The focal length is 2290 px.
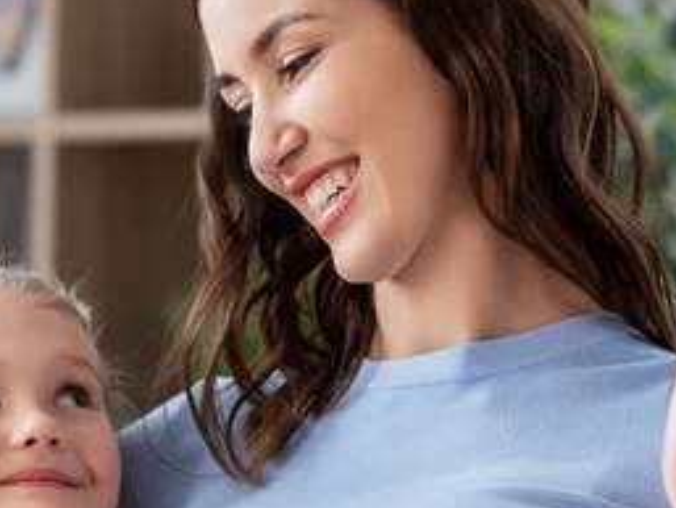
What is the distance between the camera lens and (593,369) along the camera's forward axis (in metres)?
1.54

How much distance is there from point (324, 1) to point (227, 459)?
0.33 metres

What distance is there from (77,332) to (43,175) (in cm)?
159

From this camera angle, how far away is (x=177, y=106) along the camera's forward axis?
3.36 m

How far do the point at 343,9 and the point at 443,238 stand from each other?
0.18 metres

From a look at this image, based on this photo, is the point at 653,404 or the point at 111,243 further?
the point at 111,243

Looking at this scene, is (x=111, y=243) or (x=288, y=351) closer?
(x=288, y=351)

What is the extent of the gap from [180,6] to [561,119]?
179cm

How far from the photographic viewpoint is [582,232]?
163 cm

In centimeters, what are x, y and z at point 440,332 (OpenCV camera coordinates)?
(7, 6, 161)

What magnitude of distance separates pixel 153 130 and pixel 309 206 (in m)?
1.53

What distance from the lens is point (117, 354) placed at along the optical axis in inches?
130

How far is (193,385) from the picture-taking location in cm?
174

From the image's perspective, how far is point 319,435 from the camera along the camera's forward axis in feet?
5.25

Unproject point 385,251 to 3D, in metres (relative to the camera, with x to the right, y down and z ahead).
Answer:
(0.03, 0.00, 1.56)

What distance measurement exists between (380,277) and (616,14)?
4.06 ft

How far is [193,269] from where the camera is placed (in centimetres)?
343

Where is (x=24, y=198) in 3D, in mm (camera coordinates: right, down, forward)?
(-504, -89, 3704)

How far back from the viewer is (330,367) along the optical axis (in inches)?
65.4

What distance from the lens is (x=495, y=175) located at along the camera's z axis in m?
1.61
